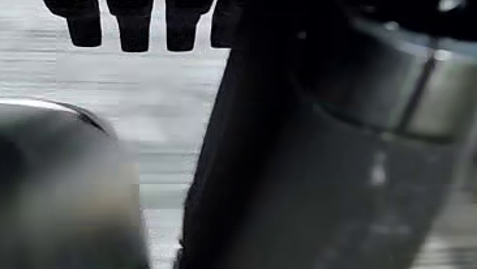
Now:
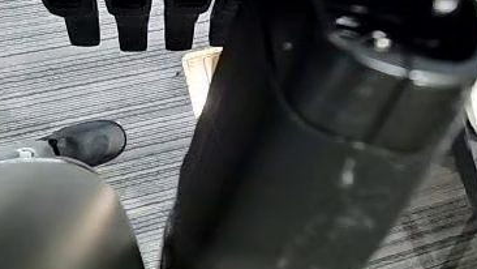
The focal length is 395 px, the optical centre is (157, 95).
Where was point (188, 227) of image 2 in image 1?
on the gripper
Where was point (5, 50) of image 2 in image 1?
hidden
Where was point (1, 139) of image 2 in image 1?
[112, 88]
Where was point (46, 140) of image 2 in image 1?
hidden
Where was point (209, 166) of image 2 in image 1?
on the gripper
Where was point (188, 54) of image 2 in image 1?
hidden
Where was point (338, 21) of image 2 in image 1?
on the gripper
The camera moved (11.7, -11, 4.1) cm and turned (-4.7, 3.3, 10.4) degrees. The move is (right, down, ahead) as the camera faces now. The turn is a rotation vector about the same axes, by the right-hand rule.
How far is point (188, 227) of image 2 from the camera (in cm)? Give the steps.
Match in image 1: it moves with the camera, so can't triangulate
Depth by eye ≈ 7.0 cm
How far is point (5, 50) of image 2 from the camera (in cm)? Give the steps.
Match in image 1: hidden, so can't triangulate
Depth by eye ≈ 60.0 cm
